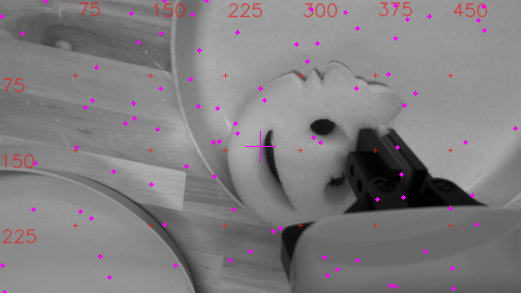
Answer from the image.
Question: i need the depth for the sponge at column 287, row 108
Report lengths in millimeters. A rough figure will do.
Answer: 152 millimeters

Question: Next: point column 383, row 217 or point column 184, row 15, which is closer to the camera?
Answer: Point column 383, row 217

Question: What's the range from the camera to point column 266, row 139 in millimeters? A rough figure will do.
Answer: 165 millimeters

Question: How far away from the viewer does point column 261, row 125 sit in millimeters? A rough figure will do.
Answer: 159 millimeters

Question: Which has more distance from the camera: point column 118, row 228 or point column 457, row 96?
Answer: Point column 118, row 228

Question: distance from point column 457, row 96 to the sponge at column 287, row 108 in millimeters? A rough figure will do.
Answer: 123 millimeters

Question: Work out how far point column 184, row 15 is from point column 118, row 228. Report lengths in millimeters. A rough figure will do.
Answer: 171 millimeters

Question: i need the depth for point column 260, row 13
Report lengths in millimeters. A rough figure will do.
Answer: 179 millimeters

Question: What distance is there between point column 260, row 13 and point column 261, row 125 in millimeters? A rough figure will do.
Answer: 74 millimeters

